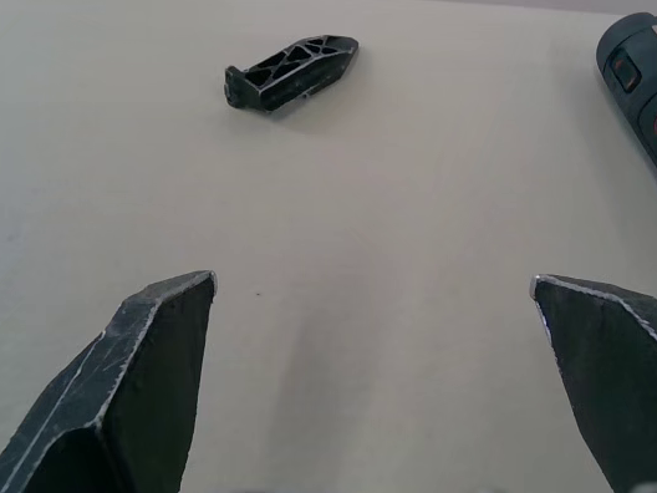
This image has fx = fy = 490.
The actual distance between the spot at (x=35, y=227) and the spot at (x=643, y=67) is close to 10.0 inches.
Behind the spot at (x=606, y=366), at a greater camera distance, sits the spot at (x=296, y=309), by 3.1 inches.
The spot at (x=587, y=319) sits 3.2 inches from the camera.
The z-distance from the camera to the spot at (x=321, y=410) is 5.3 inches.
